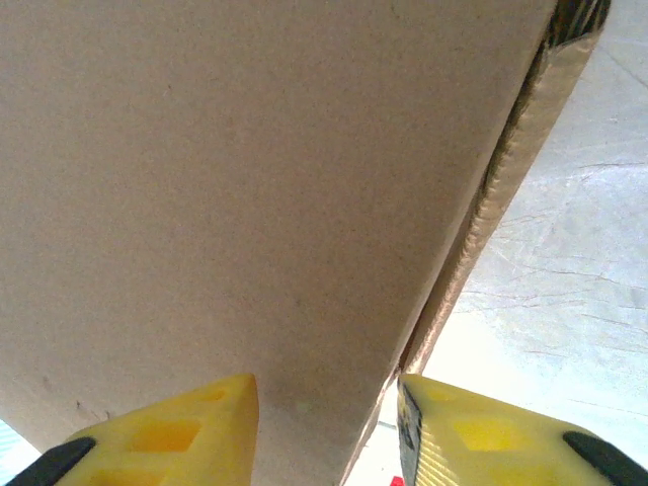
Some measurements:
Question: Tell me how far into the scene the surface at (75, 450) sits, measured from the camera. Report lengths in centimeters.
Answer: 6.1 centimeters

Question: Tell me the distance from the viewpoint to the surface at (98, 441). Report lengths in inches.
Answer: 2.5 inches

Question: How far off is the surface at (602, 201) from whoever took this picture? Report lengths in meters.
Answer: 0.136 meters

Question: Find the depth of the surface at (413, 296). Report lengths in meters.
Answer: 0.086 meters

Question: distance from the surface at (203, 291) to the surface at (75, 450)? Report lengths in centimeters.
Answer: 5.2 centimeters

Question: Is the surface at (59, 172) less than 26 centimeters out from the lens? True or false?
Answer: True

